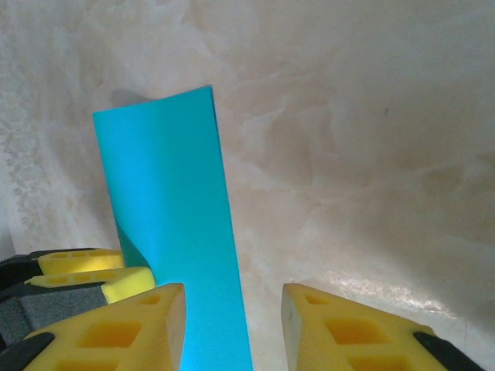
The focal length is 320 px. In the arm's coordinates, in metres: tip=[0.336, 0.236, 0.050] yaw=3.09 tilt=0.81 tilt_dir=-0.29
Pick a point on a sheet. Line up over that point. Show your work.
Sheet: at (175, 191)
Spot straight below the gripper: (309, 251)
Offset right in the picture ≈ -0.076 m
Offset up in the picture ≈ 0.007 m
Picture right, in the arm's axes = (cos(yaw), sin(yaw)) = (cos(3.09), sin(3.09)) = (-0.999, 0.052)
Picture up, in the arm's axes = (-sin(yaw), cos(yaw)) = (-0.052, -0.999)
Move = offset right · picture right + offset up · picture up = -0.076 · (-0.999, 0.052) + 0.007 · (-0.052, -0.999) = (0.076, -0.011) m
Target = tip + move = (0.336, 0.236) + (0.076, -0.011) = (0.412, 0.225) m
Length of the move = √(0.076² + (-0.011)²) = 0.077 m
Already lined up (within 0.02 m)? 0.077 ≥ 0.02, so no
